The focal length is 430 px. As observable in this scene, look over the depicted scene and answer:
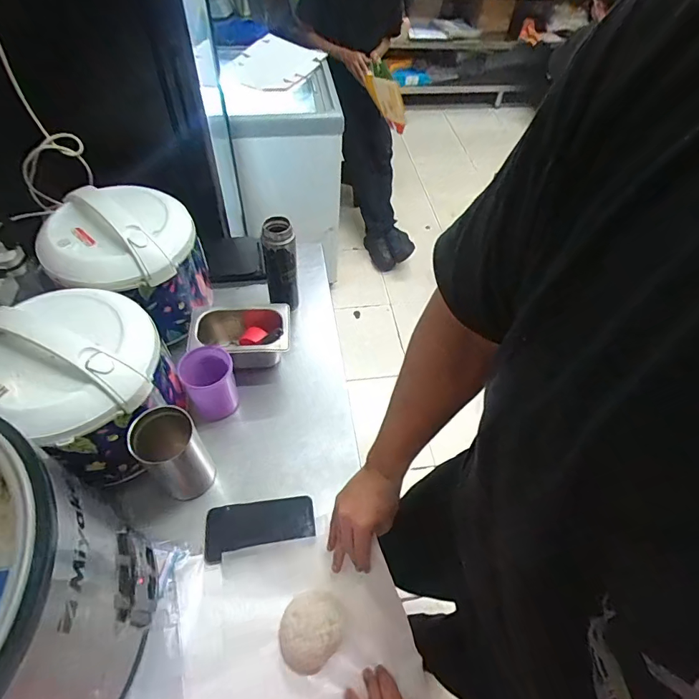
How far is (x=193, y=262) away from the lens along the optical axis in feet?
2.593

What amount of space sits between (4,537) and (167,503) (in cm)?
21.2

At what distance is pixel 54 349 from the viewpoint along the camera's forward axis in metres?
0.557

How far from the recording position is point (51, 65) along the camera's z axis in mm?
841

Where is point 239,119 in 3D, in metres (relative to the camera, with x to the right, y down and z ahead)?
(-0.336, -0.703, 1.324)

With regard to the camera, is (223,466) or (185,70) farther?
(185,70)

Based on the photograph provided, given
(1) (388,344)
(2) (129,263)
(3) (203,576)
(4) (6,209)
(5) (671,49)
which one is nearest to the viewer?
(5) (671,49)

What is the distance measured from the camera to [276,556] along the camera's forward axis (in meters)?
0.651

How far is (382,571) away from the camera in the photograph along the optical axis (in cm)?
61.1

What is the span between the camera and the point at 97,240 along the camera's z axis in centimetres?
72.0

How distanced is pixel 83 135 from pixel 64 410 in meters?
0.913

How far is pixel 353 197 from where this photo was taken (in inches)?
94.57

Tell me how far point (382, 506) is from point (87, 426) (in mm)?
401

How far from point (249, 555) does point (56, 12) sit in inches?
35.20

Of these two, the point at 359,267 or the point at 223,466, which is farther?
the point at 359,267

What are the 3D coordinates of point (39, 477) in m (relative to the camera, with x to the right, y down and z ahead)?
(-0.291, 0.120, 0.407)

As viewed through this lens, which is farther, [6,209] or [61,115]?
[61,115]

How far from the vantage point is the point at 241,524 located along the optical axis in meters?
0.674

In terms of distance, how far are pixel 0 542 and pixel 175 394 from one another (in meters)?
0.276

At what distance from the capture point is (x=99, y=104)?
3.249 feet

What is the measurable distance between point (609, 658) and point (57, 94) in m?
1.286

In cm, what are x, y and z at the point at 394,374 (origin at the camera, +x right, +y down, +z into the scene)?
(19.4, 10.7, 187.7)

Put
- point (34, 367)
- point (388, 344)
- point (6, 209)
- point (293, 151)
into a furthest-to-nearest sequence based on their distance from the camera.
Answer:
1. point (388, 344)
2. point (293, 151)
3. point (6, 209)
4. point (34, 367)
